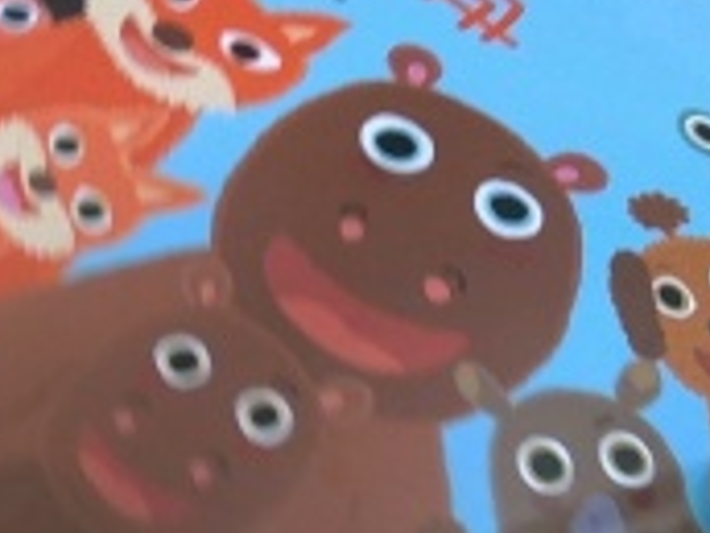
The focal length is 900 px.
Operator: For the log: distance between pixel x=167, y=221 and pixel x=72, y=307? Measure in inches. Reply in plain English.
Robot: roughly 0.6 inches
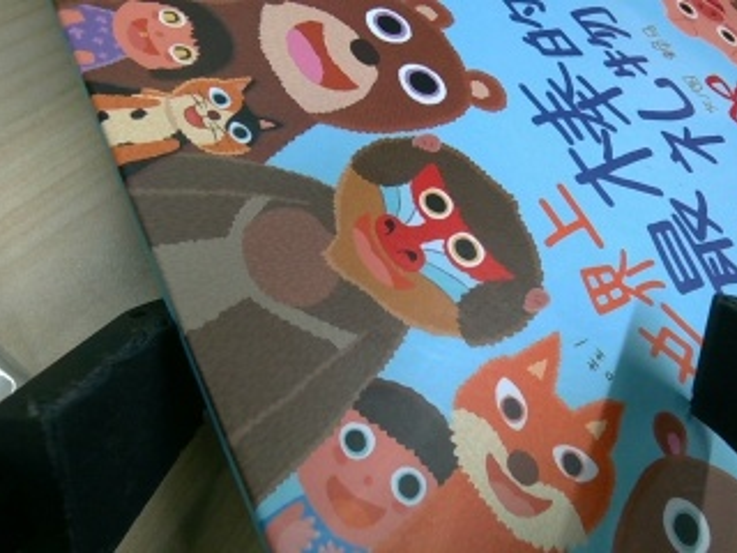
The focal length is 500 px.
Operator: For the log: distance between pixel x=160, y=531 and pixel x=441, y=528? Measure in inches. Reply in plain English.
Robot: roughly 2.2 inches
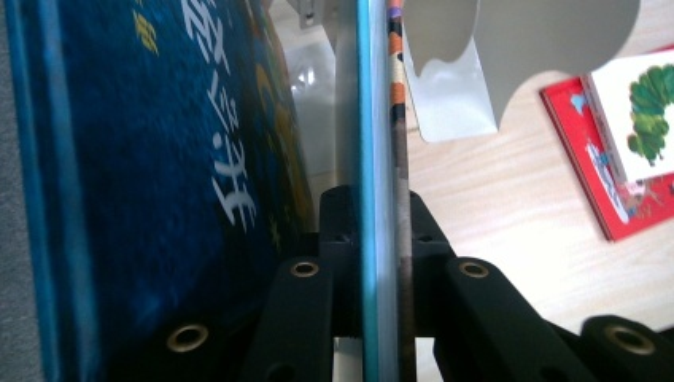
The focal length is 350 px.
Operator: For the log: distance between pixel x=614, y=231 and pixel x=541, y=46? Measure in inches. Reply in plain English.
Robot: roughly 8.2 inches
